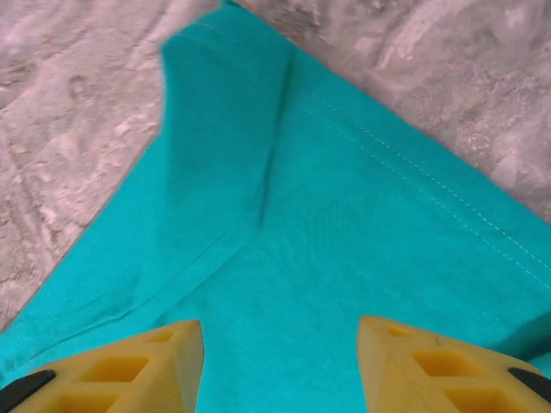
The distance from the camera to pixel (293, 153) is 14.9 cm.
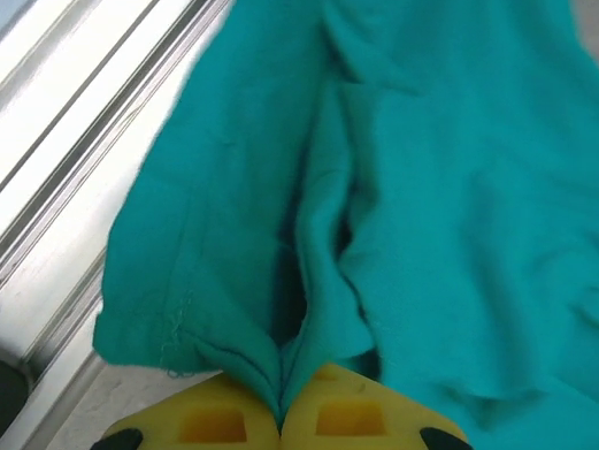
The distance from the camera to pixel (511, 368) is 19.8 cm.
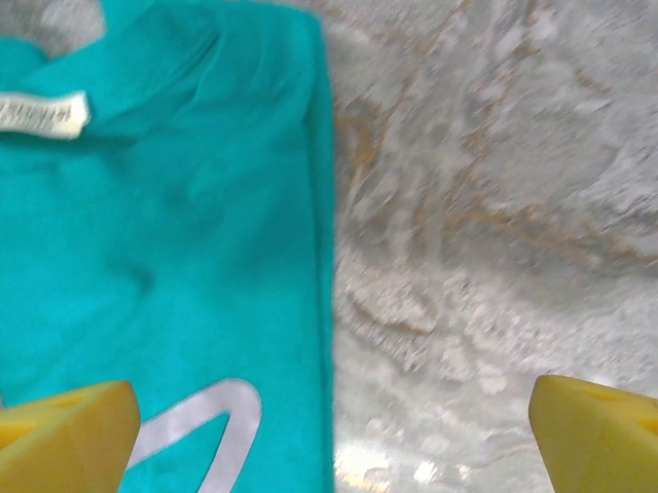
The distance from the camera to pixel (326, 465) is 17.2 cm.
